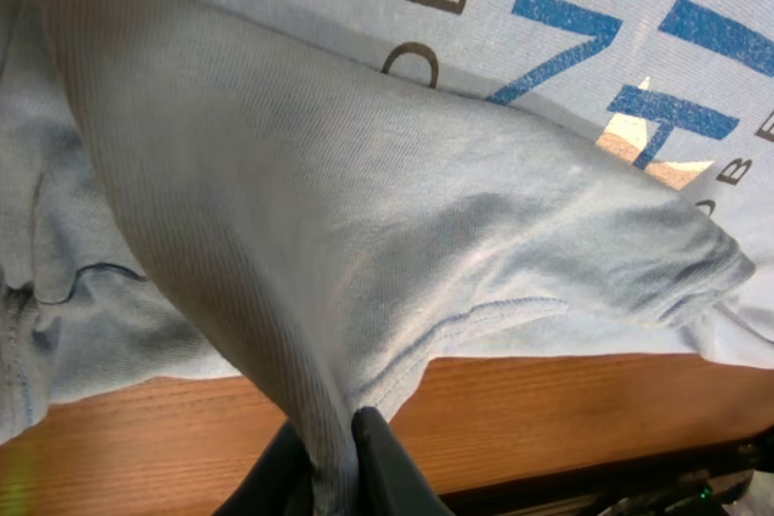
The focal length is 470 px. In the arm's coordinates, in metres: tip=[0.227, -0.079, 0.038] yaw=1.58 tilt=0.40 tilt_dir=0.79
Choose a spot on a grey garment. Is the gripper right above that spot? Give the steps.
Grey garment: pixel (364, 217)
Going straight down, the gripper lands at: (288, 268)
Gap right in the image ~ 0.020 m
Gap up in the image ~ 0.017 m
Image right, in the arm's axes = (cos(yaw), sin(yaw)) = (cos(1.58), sin(1.58)) = (-0.009, 1.000)
Image up, in the arm's axes = (-sin(yaw), cos(yaw)) = (-1.000, -0.009)
Move = gap right * image right + gap up * image up = 0.020 * (-0.009, 1.000) + 0.017 * (-1.000, -0.009) = (-0.017, 0.020) m
Target = tip + move = (0.227, -0.079) + (-0.017, 0.020) = (0.210, -0.059) m
Distance to move = sqrt((-0.017)**2 + 0.020**2) = 0.026 m
Lined up (within 0.02 m)? 0.026 >= 0.02, so no
